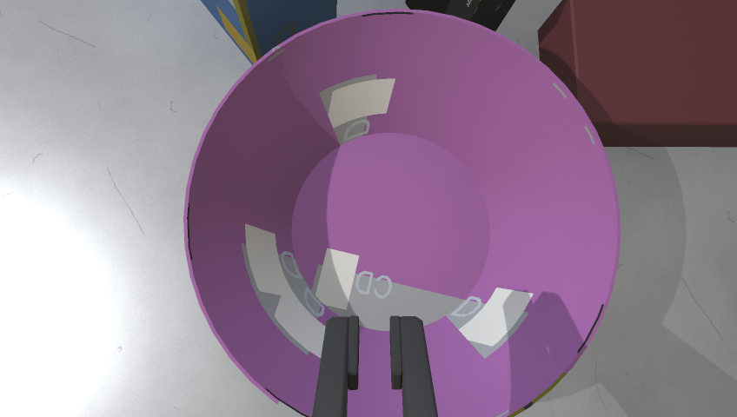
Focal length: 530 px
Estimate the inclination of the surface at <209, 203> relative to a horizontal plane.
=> 59°
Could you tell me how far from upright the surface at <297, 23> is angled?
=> 0°
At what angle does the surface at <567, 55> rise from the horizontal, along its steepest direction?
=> 90°
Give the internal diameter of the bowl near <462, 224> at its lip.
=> 14.0 cm
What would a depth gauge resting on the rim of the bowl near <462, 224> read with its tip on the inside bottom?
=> 4.5 cm
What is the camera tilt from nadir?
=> 10°
